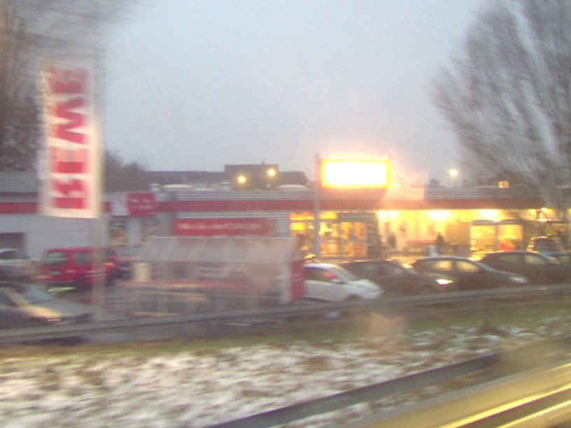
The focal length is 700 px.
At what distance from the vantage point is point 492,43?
11.8 m

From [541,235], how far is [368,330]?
8.10m

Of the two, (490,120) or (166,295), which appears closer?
(490,120)

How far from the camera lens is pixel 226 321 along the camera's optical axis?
67.8 ft

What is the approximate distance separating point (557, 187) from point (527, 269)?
56.5 ft

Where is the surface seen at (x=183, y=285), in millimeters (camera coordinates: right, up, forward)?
(-3279, -2207, 22076)

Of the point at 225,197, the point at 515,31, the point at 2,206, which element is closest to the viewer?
the point at 515,31

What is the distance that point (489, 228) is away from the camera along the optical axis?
58.7 metres

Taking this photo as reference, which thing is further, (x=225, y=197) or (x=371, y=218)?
(x=371, y=218)

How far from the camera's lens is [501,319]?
22.9 meters

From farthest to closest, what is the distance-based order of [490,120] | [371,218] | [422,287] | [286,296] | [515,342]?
[371,218] → [422,287] → [286,296] → [515,342] → [490,120]

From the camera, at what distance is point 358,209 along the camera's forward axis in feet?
167

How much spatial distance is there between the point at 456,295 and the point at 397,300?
239 cm

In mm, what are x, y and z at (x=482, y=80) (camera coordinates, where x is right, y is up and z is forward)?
(3513, 2334, 13271)

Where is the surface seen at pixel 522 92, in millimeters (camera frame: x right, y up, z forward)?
(3825, 1932, 12122)

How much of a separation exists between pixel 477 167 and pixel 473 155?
33 cm

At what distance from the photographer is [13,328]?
16.0 meters

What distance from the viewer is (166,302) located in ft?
73.4

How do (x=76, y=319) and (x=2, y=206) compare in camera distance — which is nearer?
(x=76, y=319)

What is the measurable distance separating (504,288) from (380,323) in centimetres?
541

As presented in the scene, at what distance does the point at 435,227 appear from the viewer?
5682cm

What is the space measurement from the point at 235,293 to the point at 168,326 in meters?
2.99

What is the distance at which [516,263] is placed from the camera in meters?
28.6
